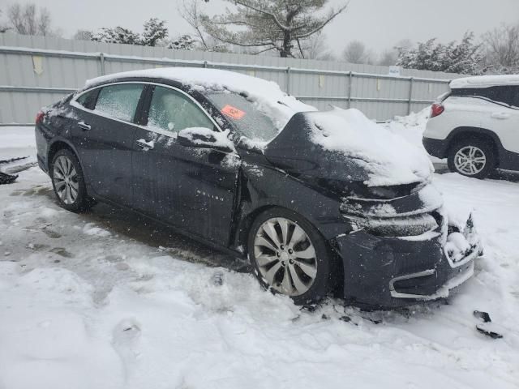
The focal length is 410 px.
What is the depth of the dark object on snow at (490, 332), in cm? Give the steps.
Opposite edges: (476, 328), (502, 338)
Actual size ≈ 17.3 cm
Apparent size = √((502 - 476)² + (338 - 328)²) = 28 px
Distance = focal length × actual size / apparent size = 410 × 17.3 / 28 = 253.3 cm
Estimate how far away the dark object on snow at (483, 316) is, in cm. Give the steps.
Opposite edges: (473, 314), (490, 318)
Actual size ≈ 12.0 cm
Apparent size = √((490 - 473)² + (318 - 314)²) = 17 px
Distance = focal length × actual size / apparent size = 410 × 12.0 / 17 = 289.4 cm
